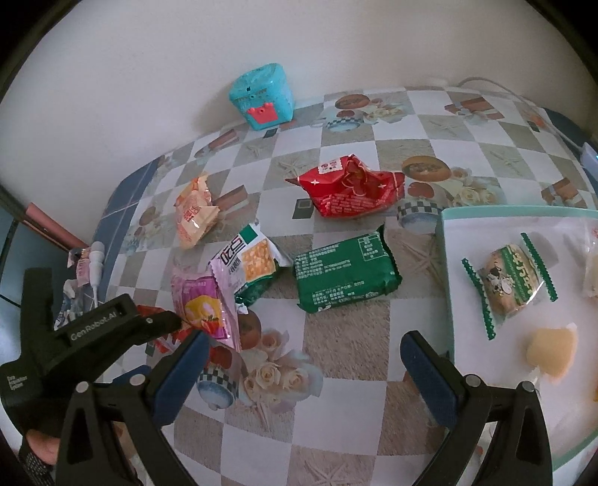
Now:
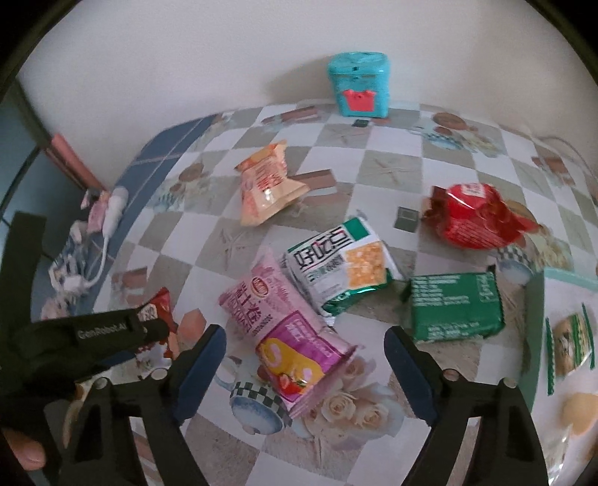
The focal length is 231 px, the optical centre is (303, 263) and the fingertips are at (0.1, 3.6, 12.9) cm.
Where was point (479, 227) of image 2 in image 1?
[348, 196]
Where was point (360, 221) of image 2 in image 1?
[251, 227]
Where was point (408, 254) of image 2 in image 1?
[306, 237]
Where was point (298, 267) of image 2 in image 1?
[213, 274]
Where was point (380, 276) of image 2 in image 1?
[271, 266]
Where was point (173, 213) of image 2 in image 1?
[140, 253]
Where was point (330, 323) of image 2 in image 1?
[243, 310]
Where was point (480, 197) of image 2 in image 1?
[338, 170]
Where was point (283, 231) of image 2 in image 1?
[212, 247]
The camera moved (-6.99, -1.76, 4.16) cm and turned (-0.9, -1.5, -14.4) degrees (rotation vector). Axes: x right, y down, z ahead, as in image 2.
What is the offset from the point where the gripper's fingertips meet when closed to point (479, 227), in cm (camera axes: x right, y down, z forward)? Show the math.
In image 1: (348, 196)
Lens distortion: too large to triangulate
Estimated depth ≈ 12.0 cm
Right of the camera ≈ 11.9 cm
Down from the camera ≈ -2.4 cm
From the fingertips = (right, down, depth) - fingertips = (11.9, -2.4, 12.0) - (0.1, 3.6, 12.9) = (11.8, -6.0, -0.9) cm
Is that point where the fingertips would close? no
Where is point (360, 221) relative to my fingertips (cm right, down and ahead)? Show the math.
In image 1: (251, 227)
Lens distortion: small
With the camera's turn undone = (251, 227) rotated by (0.9, 1.5, 14.4) degrees = (268, 212)
Shift in x = 268 - 360 = -92 px
Pixels from centre = 268 - 303 = -35 px
Depth = (focal length · move right - pixels from centre · move ahead) / shift = (231 · (-6.99) - (-35) · 4.16) / (-92) = (-1614.69 - (-145.6)) / (-92) = -1469.09 / (-92) = 16.0 cm
Right of the camera ≈ 4.1 cm
Down from the camera ≈ -3.0 cm
From the fingertips = (right, down, depth) - fingertips = (4.1, -3.0, 16.0) - (0.1, 3.6, 12.9) = (4.0, -6.6, 3.1) cm
Is that point where the fingertips would close? no
